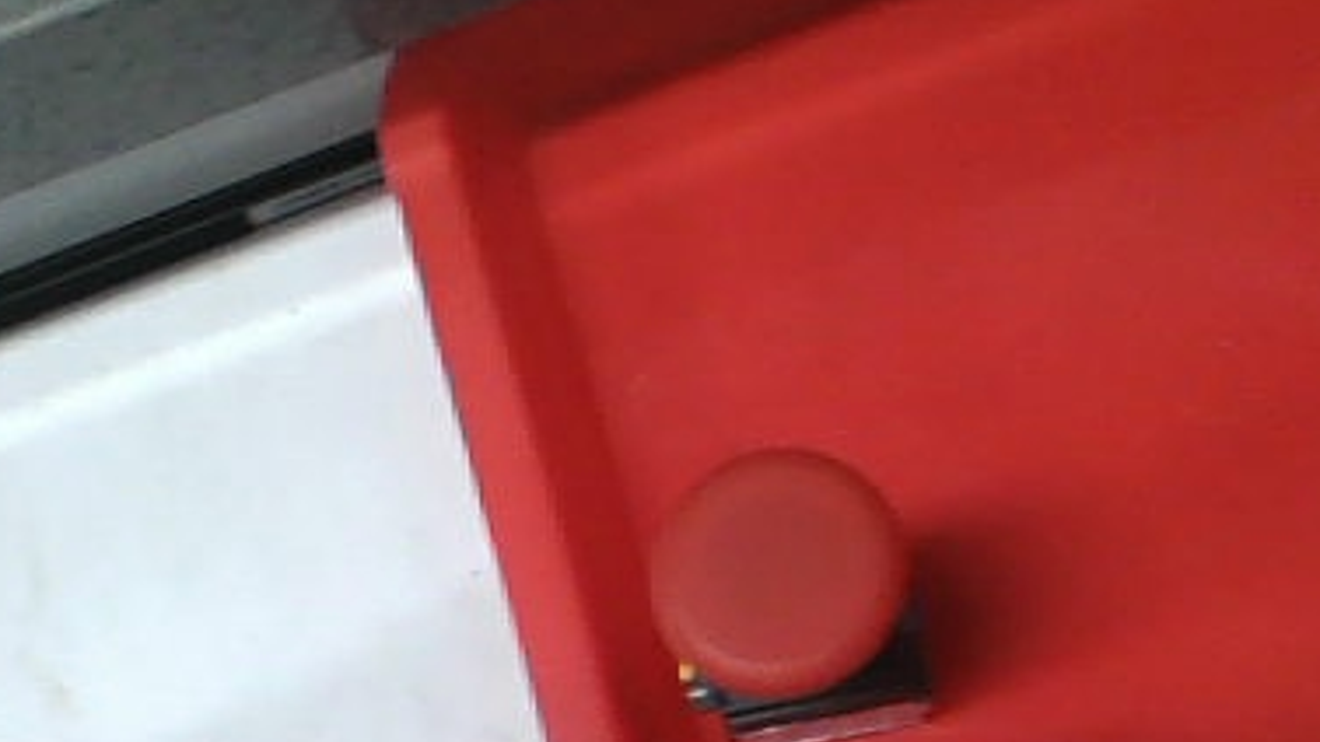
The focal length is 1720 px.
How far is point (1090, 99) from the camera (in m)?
0.347
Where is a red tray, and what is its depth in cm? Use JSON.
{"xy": [1248, 250], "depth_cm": 33.0}
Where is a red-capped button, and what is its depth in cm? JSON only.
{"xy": [782, 565], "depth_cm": 25.4}
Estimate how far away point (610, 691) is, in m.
0.303
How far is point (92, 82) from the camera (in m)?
0.308
